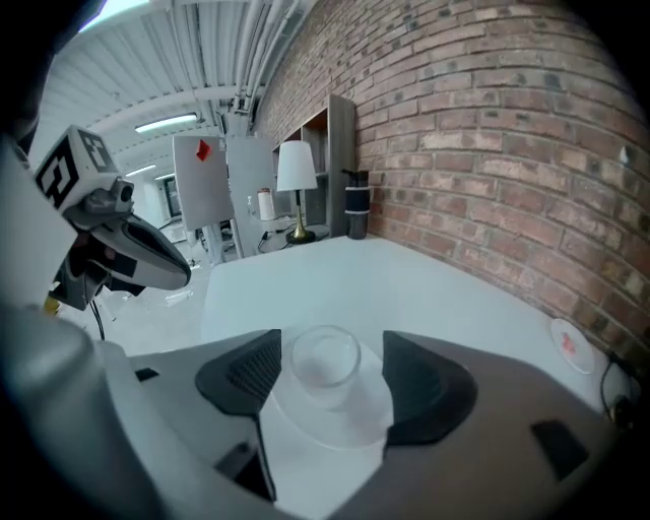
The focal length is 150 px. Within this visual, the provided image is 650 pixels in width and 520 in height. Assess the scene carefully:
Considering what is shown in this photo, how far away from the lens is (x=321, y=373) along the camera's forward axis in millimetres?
163

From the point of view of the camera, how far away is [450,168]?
31.4cm

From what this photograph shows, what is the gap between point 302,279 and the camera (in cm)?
34.7

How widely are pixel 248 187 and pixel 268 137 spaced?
93.5 cm

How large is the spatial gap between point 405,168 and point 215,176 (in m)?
1.57

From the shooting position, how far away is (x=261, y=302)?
0.28 meters

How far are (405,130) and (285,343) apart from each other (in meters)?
0.64

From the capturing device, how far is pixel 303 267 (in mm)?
397

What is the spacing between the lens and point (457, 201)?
12.93 inches

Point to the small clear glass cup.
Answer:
(326, 358)

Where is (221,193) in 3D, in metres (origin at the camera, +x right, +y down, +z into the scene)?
(-1.051, -0.659, 1.260)

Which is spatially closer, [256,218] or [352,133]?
[352,133]

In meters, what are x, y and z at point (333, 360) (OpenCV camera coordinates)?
(0.006, 0.128, 0.178)

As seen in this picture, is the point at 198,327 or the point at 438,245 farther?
the point at 198,327

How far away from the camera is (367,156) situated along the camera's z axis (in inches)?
21.50

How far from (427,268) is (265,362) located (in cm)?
43.4

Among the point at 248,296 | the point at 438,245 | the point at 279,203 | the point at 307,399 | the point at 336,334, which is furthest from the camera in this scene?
the point at 279,203

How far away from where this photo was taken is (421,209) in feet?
1.41
